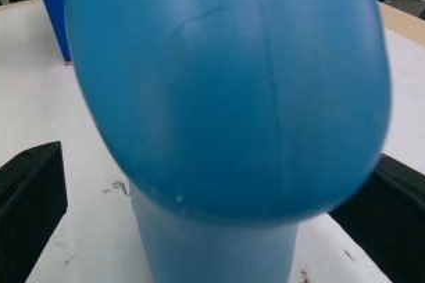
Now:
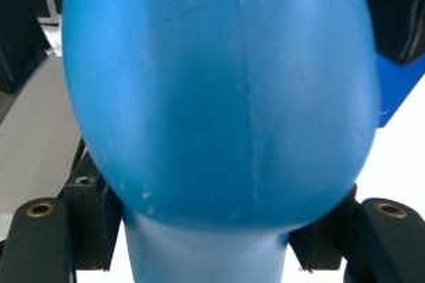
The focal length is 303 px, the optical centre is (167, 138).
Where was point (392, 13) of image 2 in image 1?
moved
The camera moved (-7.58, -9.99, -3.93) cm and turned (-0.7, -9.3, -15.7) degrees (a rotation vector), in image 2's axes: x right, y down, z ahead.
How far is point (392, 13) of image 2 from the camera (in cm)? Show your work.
In image 1: it moved, so can't triangulate
Depth ≈ 6.3 cm
